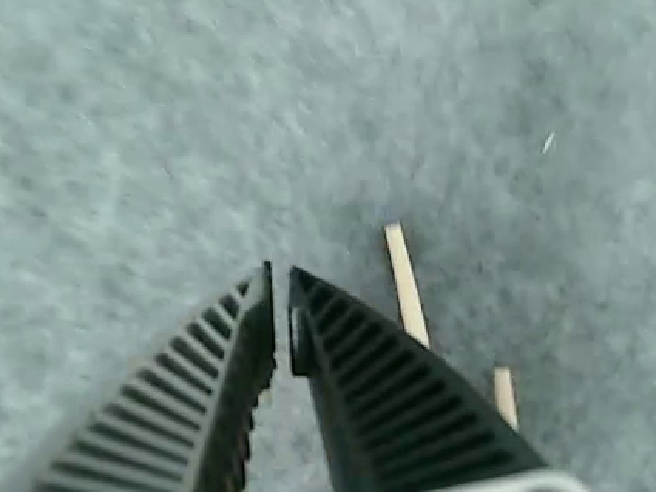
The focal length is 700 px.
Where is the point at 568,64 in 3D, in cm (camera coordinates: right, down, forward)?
(7.2, -5.5, 20.6)

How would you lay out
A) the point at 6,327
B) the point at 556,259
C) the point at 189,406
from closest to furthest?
the point at 189,406 → the point at 6,327 → the point at 556,259

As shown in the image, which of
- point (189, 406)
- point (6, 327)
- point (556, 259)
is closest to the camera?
point (189, 406)

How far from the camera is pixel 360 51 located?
0.628 feet

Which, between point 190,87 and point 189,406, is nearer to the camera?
point 189,406

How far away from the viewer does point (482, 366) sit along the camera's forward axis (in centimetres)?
20.9

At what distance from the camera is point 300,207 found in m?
0.192

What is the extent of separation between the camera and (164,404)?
3.72 inches

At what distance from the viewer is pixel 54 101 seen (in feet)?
0.577

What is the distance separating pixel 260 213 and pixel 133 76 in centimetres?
4.8

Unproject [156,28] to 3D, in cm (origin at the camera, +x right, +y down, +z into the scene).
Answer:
(-4.4, -5.6, 17.9)

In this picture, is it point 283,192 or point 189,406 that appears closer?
point 189,406

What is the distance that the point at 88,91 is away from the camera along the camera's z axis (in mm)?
177

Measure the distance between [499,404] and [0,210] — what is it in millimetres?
148

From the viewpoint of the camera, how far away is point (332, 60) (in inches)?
7.48

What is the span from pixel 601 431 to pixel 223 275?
5.04 inches

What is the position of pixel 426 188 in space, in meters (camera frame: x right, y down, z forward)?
(0.029, -0.016, 0.200)

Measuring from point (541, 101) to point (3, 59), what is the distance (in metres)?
0.147

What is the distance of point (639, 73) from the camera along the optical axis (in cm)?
21.1

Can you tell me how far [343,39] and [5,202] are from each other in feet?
0.319

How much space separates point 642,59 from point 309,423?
0.488ft

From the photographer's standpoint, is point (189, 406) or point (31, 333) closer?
point (189, 406)

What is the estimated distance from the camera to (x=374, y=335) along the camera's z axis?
0.364 feet
